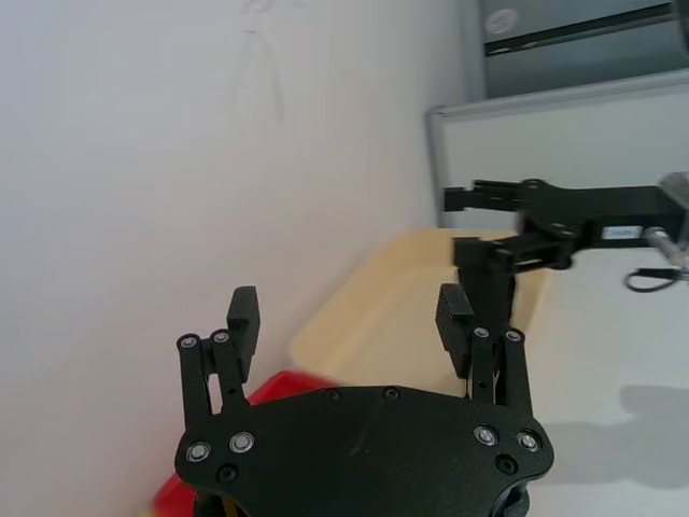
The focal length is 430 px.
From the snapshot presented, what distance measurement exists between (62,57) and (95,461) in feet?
1.149

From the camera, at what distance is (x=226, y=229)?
0.488 metres

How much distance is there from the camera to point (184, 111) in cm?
43.2

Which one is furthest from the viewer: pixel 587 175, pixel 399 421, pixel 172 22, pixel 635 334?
pixel 587 175

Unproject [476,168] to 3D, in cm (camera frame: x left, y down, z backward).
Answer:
(-27.3, -19.7, -88.2)

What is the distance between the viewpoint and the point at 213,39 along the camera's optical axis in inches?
17.86

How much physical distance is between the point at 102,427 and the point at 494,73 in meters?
1.046

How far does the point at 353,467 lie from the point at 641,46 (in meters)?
1.058

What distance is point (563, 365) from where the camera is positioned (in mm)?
476

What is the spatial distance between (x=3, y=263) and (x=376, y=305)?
0.450m

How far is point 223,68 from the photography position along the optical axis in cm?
46.7

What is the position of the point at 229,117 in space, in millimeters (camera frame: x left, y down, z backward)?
(131, -165, -479)

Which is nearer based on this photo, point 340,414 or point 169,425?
point 340,414

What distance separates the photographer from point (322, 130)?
61.6 cm

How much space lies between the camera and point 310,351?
50.4cm

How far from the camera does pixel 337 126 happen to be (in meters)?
0.643

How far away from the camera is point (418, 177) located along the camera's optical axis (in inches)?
34.66

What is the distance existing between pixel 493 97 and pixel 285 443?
1.110m

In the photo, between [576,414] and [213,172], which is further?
[213,172]

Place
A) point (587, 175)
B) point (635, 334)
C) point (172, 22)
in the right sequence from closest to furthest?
point (172, 22), point (635, 334), point (587, 175)

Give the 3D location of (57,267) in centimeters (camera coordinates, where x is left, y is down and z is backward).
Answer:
(23.8, 0.3, -34.7)

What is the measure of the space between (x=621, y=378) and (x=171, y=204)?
0.502 m
